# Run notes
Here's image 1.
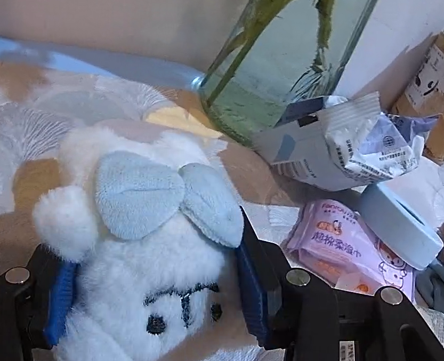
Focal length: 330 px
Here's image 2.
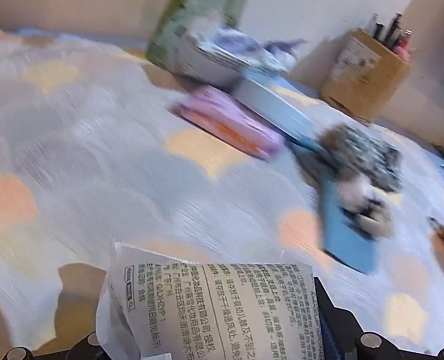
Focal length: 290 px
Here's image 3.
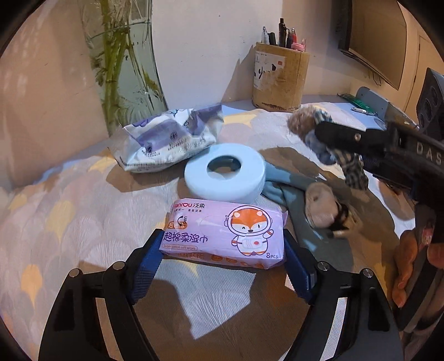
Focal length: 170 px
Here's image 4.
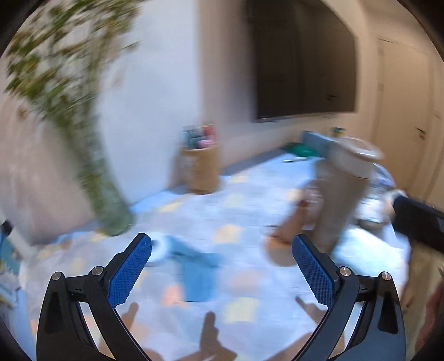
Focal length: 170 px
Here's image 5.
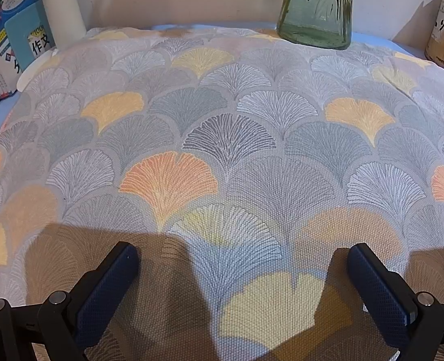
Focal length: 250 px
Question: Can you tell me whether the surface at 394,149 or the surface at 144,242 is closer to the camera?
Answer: the surface at 144,242

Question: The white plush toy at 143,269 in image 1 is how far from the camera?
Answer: 0.084 m

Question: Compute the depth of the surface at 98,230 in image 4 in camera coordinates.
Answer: 0.328 m

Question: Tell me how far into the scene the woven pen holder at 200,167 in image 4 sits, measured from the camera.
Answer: 0.375 m

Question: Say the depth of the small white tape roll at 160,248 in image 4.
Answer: 0.264 m

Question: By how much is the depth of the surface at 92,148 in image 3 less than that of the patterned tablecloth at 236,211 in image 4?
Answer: 0.146 m

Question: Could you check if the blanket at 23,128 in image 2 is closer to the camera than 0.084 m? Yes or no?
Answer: no

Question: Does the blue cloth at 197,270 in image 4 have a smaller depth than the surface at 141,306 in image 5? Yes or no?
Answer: no

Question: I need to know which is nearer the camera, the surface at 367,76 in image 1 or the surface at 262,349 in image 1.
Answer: the surface at 262,349 in image 1

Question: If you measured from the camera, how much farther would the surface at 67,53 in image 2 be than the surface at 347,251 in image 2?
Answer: 0.051 m

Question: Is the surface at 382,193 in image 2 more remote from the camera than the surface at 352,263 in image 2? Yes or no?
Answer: yes

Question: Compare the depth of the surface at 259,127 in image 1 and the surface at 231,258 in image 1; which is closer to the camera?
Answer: the surface at 231,258 in image 1

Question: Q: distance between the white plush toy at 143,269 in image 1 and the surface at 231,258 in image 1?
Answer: 0.027 m

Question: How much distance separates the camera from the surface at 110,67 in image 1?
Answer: 0.213 m

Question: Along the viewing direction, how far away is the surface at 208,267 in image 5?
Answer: 0.106 m

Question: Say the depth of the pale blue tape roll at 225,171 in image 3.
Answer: 0.150 m

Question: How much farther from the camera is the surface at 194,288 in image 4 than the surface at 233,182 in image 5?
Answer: 0.095 m

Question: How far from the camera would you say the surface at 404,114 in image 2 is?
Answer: 0.492 m

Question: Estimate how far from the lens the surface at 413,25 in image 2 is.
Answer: 0.348 m

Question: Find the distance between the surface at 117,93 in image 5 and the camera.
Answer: 0.188 m

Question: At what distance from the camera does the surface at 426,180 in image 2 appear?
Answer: 0.344 m

